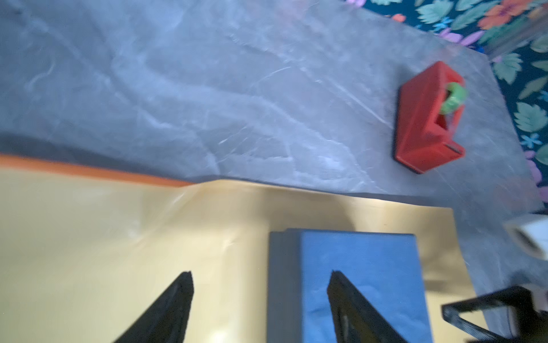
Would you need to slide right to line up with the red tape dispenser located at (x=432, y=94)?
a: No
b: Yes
b: Yes
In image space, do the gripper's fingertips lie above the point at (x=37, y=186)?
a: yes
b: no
b: no
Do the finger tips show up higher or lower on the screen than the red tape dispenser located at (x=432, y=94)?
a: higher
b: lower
b: lower
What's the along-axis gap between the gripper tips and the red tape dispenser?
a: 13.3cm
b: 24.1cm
b: 24.1cm
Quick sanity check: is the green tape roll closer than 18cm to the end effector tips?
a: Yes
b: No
b: No
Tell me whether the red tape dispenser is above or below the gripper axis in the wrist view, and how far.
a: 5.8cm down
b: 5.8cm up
b: 5.8cm up
